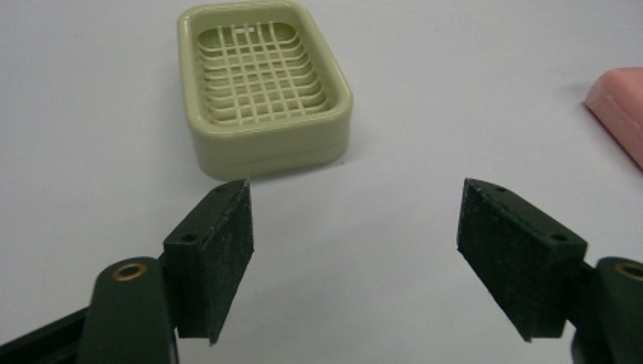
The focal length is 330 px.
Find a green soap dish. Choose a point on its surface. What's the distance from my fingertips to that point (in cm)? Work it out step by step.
Where the fingertips would meet: pixel (349, 204), depth ≈ 11.4 cm
Green soap dish: pixel (266, 84), depth ≈ 19.8 cm
Ahead = object depth − fingertip depth = 19.8 − 11.4 = 8.4 cm
Right of the fingertips ≈ -4.3 cm
Down from the fingertips ≈ -6.7 cm
Total distance = √(ahead² + right² + down²) = √(8.4² + (-4.3)² + (-6.7)²) = 11.6 cm
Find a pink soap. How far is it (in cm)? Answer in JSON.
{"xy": [621, 109], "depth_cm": 20.4}
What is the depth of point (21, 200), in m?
0.159
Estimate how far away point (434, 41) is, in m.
0.267
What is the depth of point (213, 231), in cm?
7.3
